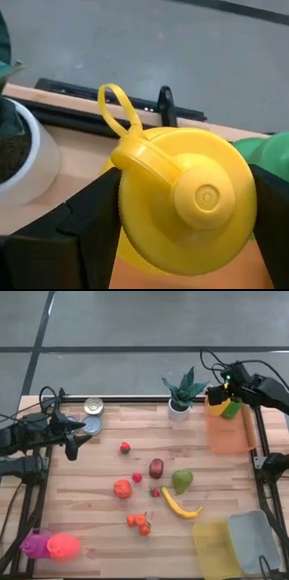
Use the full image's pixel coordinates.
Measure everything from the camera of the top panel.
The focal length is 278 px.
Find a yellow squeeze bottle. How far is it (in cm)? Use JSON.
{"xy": [186, 199], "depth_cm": 7.8}
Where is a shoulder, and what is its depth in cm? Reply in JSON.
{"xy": [140, 239], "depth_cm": 8.5}
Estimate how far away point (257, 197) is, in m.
0.091
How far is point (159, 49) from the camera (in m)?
1.392
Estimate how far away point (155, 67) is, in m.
1.353
